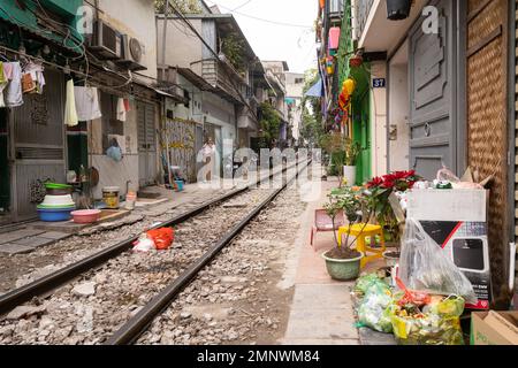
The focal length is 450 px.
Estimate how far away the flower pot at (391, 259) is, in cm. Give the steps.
Edge pixels: (382, 256), (399, 256)
True size ≈ 17.7 cm
Size in pixels = 399 - 382 = 17 px
Depth = focal length · true size / size in pixels = 450 · 17.7 / 17 = 468.5 cm
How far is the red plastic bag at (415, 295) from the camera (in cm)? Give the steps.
Edge pixels: (395, 280), (430, 300)
True size ≈ 28.7 cm
Size in pixels = √((430 - 395)² + (300 - 280)²) = 40 px
Depth = focal length · true size / size in pixels = 450 · 28.7 / 40 = 322.9 cm
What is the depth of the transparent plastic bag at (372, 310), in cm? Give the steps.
Edge pixels: (377, 282), (377, 331)
True size ≈ 37.0 cm
Size in pixels = 331 - 282 = 49 px
Depth = focal length · true size / size in pixels = 450 · 37.0 / 49 = 339.8 cm
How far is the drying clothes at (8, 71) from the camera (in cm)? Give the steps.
Edge pixels: (7, 62), (8, 80)
True size ≈ 29.6 cm
Size in pixels = √((8 - 7)² + (80 - 62)²) = 18 px
Depth = focal length · true size / size in pixels = 450 · 29.6 / 18 = 740.0 cm
